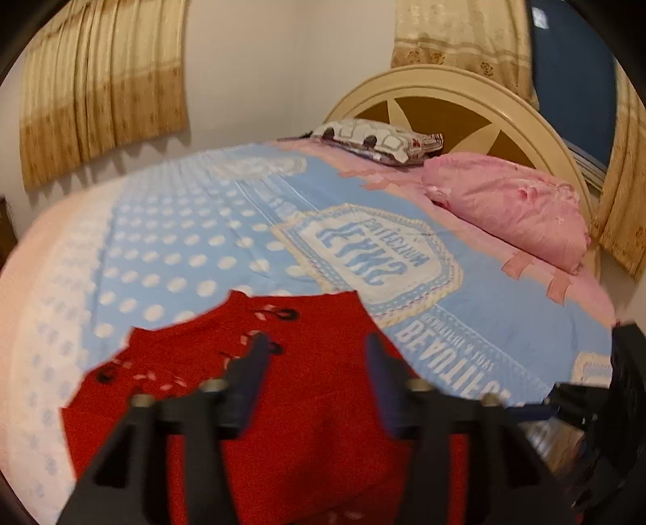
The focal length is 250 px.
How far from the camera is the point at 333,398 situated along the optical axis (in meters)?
0.23

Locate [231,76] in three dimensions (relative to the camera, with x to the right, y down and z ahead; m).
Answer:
(-0.681, -1.600, 1.427)

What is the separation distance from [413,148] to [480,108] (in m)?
0.40

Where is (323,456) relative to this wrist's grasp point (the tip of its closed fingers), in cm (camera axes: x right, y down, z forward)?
(0.7, 12.8, 4.7)

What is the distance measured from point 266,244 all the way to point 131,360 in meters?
0.30

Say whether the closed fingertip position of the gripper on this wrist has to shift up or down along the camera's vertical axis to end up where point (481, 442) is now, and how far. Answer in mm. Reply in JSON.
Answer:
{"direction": "down", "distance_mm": 21}

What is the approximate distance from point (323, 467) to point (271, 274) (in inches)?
11.07

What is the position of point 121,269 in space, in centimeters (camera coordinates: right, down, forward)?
(-37.7, -1.1, 36.9)

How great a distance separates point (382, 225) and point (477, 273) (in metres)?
0.23

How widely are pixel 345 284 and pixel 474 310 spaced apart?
8.46 inches

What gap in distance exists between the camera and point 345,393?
0.750 feet

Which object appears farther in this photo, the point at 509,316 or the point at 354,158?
the point at 354,158

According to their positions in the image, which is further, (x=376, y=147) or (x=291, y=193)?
(x=376, y=147)

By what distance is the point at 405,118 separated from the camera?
106.2cm

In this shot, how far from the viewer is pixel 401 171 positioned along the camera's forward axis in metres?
0.86

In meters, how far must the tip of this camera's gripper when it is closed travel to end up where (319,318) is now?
0.18

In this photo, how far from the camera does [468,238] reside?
0.52m

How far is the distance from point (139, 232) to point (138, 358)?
0.36 m

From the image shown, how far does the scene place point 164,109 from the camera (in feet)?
4.18

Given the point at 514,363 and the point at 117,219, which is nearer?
the point at 514,363

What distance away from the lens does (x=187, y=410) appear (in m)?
0.07

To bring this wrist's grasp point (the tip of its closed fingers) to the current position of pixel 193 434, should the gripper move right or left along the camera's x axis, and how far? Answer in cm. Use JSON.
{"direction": "left", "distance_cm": 3.7}

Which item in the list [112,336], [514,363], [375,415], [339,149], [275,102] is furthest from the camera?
[275,102]

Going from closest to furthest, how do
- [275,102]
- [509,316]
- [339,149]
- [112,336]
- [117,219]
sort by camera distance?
[112,336]
[509,316]
[117,219]
[339,149]
[275,102]

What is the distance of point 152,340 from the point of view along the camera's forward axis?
0.872 ft

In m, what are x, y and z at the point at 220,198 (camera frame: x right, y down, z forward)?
(-0.254, -0.203, 0.599)

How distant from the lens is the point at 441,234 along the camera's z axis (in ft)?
1.72
